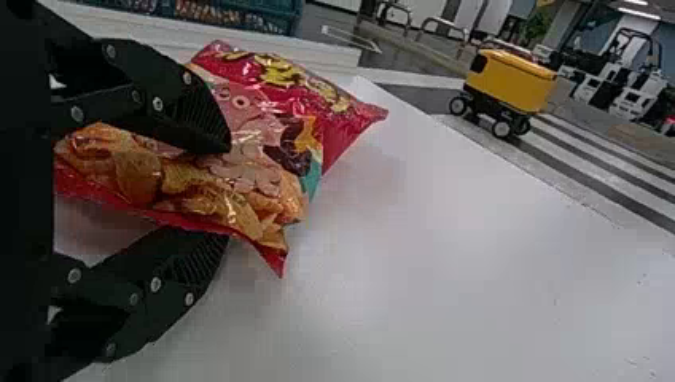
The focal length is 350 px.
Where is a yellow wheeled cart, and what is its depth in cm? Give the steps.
Position in the image: (510, 83)
Edge pixels: (468, 74), (537, 110)
Apparent span = √((537 - 468)² + (110 - 74)²) = 78 px
Physical span ≈ 75.1 cm
Depth = focal length × physical span / apparent span = 350 × 75.1 / 78 = 337.0 cm
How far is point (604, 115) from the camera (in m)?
6.440
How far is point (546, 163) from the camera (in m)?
3.168
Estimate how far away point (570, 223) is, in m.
0.355
